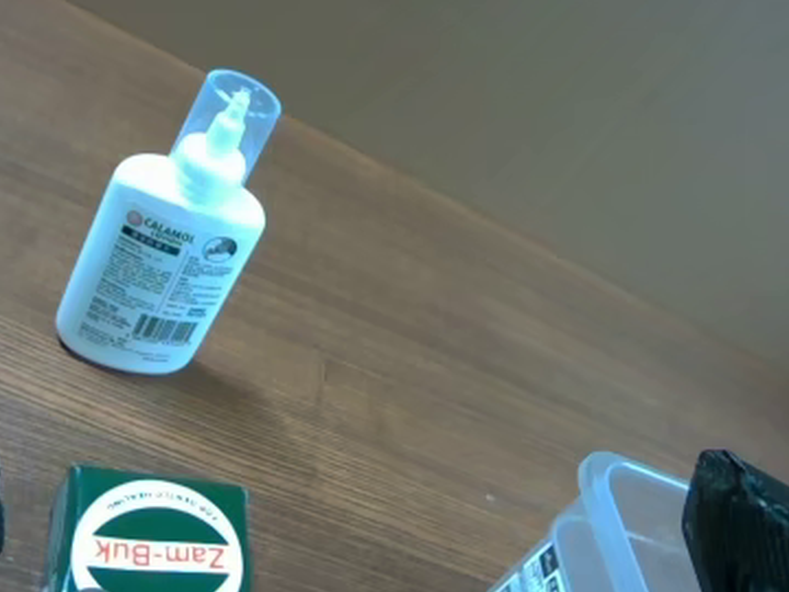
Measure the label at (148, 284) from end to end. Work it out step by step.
Physical size ≈ 4.9 cm
Edges: (105, 267), (215, 310)
Size in the image = √((215 − 105)² + (310 − 267)²) = 118 px
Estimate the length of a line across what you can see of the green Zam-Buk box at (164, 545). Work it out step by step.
Physical size ≈ 6.3 cm
Edges: (51, 545), (246, 545)
Size in the image = 246 − 51 = 195 px
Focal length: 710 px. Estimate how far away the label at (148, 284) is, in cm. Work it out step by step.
Distance from the camera = focal length × physical size / size in the image = 710 × 4.9 / 118 = 29.5 cm
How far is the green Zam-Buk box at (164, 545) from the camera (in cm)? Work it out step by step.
Distance from the camera = focal length × physical size / size in the image = 710 × 6.3 / 195 = 22.9 cm
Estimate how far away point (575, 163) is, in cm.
63.2
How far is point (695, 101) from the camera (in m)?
0.595
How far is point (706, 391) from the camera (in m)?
0.616
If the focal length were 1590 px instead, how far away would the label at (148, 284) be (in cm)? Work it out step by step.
Distance from the camera = focal length × physical size / size in the image = 1590 × 4.9 / 118 = 66.0 cm
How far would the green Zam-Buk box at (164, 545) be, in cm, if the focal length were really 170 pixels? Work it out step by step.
Distance from the camera = focal length × physical size / size in the image = 170 × 6.3 / 195 = 5.5 cm
